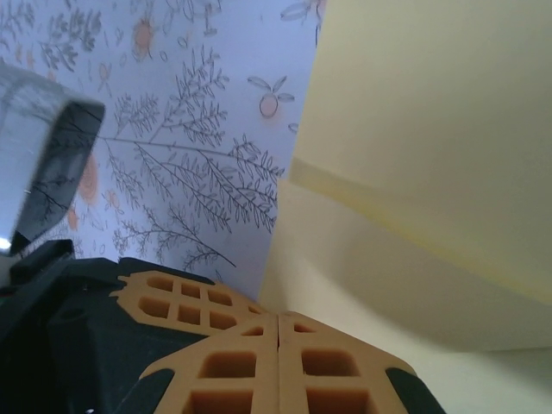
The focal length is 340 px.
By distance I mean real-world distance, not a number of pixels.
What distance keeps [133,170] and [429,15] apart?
0.544 feet

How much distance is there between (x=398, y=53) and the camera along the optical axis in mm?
90

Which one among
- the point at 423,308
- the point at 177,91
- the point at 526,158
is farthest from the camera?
the point at 177,91

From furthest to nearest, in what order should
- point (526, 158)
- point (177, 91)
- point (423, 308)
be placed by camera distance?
point (177, 91), point (423, 308), point (526, 158)

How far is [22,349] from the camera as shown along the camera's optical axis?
8.7 centimetres

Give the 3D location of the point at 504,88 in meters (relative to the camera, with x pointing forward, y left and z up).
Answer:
(0.076, -0.051, 0.027)

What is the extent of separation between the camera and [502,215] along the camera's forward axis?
8.1 cm

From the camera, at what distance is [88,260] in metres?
0.127

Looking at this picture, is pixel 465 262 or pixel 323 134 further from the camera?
pixel 323 134

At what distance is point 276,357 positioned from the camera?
0.068 metres

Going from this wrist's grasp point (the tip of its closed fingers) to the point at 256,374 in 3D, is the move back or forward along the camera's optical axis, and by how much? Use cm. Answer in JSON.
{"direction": "back", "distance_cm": 3.1}

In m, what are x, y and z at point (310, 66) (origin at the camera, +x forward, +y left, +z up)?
(0.108, -0.011, 0.044)

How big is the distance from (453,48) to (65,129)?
0.339ft

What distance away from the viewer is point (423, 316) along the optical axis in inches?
3.84

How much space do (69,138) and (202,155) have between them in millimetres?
58

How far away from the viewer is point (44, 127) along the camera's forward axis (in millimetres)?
81

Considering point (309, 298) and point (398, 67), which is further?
point (309, 298)

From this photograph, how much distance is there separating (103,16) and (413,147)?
0.188 meters

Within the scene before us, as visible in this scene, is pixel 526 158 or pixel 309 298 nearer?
pixel 526 158

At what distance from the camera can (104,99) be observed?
0.665ft

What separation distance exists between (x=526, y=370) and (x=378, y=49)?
0.297 ft

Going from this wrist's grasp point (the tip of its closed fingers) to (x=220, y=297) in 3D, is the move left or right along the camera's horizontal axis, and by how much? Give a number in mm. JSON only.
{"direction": "left", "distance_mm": 24}

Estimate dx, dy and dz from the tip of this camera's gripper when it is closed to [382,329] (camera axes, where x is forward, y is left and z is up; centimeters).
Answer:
(1.3, -3.3, -0.5)

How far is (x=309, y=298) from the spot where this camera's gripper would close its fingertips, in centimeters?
3.3

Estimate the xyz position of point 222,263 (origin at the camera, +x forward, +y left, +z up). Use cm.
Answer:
(15.4, 2.4, -2.6)

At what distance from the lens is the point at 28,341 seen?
0.294 feet
